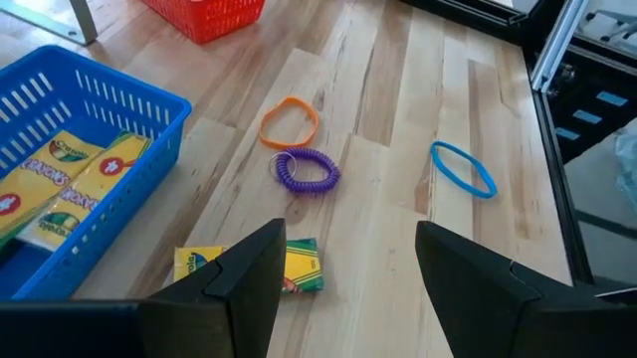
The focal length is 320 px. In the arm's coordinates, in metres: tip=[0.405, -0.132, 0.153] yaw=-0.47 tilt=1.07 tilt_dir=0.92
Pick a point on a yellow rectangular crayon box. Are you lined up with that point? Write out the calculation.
Yellow rectangular crayon box: pixel (47, 232)
Going straight down, the gripper lands at: (276, 335)
Offset right in the image: about -0.146 m
Offset up in the image: about 0.044 m
Image right, in the arm's axes = (cos(yaw), sin(yaw)) = (cos(-0.47), sin(-0.47)) = (0.892, -0.453)
Image up, in the arm's axes = (-sin(yaw), cos(yaw)) = (0.453, 0.892)
Move = offset right * image right + offset up * image up = -0.146 * (0.892, -0.453) + 0.044 * (0.453, 0.892) = (-0.110, 0.105) m
Goal = tip + move = (0.405, -0.132) + (-0.110, 0.105) = (0.295, -0.027) m
Distance to move = sqrt((-0.110)^2 + 0.105^2) = 0.152 m
Lined up (within 0.02 m)? 0.152 >= 0.02, so no
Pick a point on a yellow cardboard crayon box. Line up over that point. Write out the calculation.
Yellow cardboard crayon box: pixel (304, 274)
Going straight down, the gripper lands at: (276, 335)
Offset right in the image: about 0.012 m
Offset up in the image: about 0.035 m
Image right, in the arm's axes = (cos(yaw), sin(yaw)) = (cos(-0.47), sin(-0.47)) = (0.892, -0.453)
Image up, in the arm's axes = (-sin(yaw), cos(yaw)) = (0.453, 0.892)
Move = offset right * image right + offset up * image up = 0.012 * (0.892, -0.453) + 0.035 * (0.453, 0.892) = (0.027, 0.026) m
Goal = tip + move = (0.405, -0.132) + (0.027, 0.026) = (0.432, -0.106) m
Distance to move = sqrt(0.027^2 + 0.026^2) = 0.037 m
Already lined up (within 0.02 m)? 0.037 >= 0.02, so no
